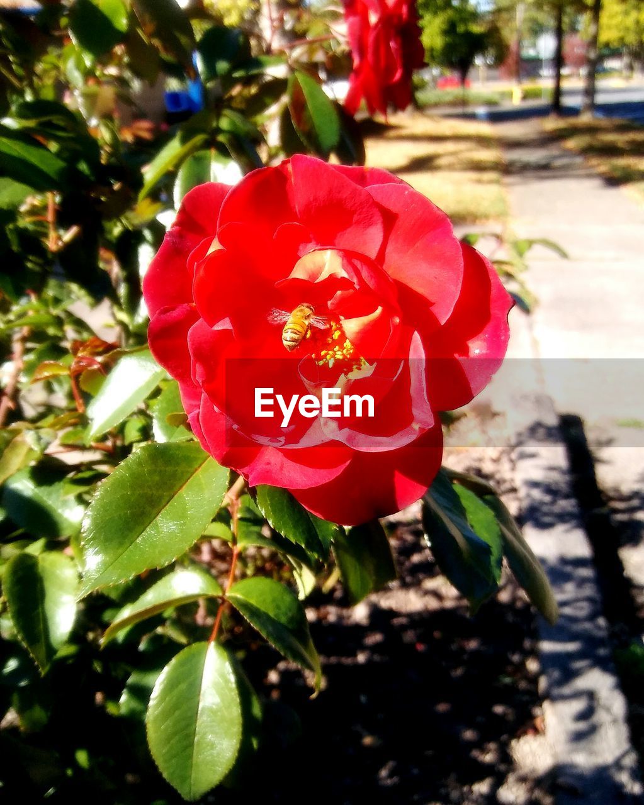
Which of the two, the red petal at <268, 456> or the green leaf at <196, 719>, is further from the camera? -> The green leaf
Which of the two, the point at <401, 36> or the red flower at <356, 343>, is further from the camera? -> The point at <401, 36>
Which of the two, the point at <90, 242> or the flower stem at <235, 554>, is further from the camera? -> The point at <90, 242>
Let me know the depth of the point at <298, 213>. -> 24.6 centimeters
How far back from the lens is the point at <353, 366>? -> 25.6 centimeters
